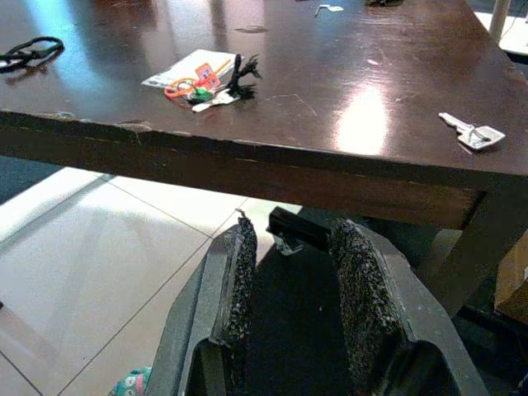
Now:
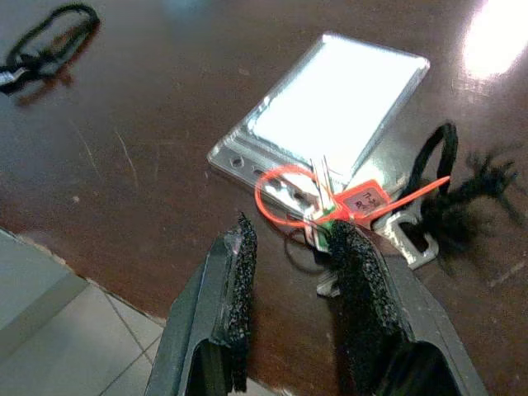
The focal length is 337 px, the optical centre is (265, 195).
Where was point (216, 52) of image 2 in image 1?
[137, 57]
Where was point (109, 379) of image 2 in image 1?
out of view
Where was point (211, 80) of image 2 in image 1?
[135, 65]
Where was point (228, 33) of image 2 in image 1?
[143, 52]
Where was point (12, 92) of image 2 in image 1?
[10, 71]
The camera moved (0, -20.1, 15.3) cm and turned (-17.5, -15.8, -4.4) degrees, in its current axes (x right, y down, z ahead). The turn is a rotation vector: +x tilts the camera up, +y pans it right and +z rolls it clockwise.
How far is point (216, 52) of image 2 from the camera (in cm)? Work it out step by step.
Same point in image 1: (137, 57)
Lens distortion: small
Without the rotation = (137, 57) rotated by (17.5, 15.8, 4.4) degrees = (238, -78)
Parallax in y = -78 - 52 = -130 px
Pixels from centre = -78 - 195 = -273 px
Depth = (focal length * move down - pixels from centre * move ahead) / parallax = (337 * (-20.1) - (-273) * 15.3) / (-130) = (-6773.7 - (-4176.9)) / (-130) = -2596.8 / (-130) = 20.0 cm
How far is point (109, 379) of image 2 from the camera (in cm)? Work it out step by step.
Same point in image 1: out of view, so can't triangulate
Depth by eye ≈ 81.4 cm
